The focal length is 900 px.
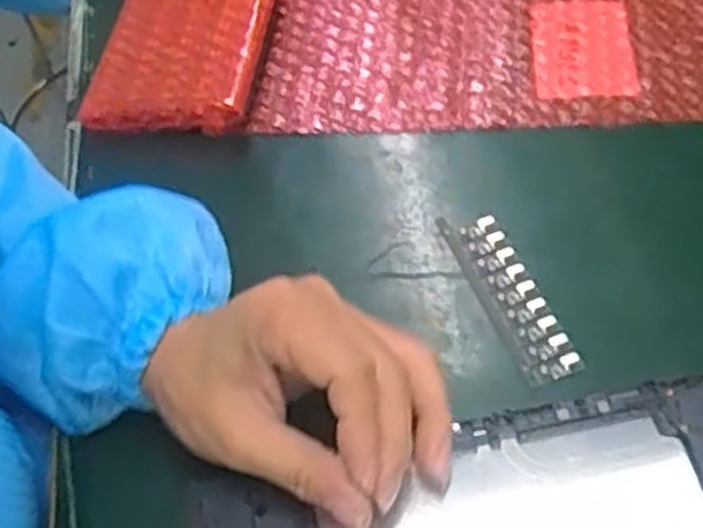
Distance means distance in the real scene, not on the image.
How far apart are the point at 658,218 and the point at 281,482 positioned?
0.206m

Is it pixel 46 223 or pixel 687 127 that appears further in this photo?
pixel 687 127

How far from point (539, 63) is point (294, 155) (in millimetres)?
135

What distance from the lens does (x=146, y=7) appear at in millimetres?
525

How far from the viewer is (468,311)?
405 millimetres

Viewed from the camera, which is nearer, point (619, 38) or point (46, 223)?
point (46, 223)

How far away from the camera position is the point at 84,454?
397 millimetres

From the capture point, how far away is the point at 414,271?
0.421m

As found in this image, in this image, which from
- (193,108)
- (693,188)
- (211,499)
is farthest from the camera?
(193,108)

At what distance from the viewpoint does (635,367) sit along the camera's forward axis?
374 mm

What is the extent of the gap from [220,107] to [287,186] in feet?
0.177

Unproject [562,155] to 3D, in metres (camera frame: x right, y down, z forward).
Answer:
(0.102, -0.052, 0.444)

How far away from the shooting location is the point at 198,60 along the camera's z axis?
489 millimetres

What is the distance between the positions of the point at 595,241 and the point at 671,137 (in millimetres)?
72

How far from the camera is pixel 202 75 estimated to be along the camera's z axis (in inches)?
18.94

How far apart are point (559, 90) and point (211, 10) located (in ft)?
0.644

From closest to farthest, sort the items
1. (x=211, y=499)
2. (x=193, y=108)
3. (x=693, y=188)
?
(x=211, y=499) → (x=693, y=188) → (x=193, y=108)

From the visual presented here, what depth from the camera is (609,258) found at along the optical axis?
0.404m

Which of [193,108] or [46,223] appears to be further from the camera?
[193,108]

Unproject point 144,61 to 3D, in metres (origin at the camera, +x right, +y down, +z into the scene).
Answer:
(-0.114, -0.111, 0.498)

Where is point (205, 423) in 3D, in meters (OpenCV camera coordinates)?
(-0.056, 0.062, 0.344)

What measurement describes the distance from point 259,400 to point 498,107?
0.683 feet

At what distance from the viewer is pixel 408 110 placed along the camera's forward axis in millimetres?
473
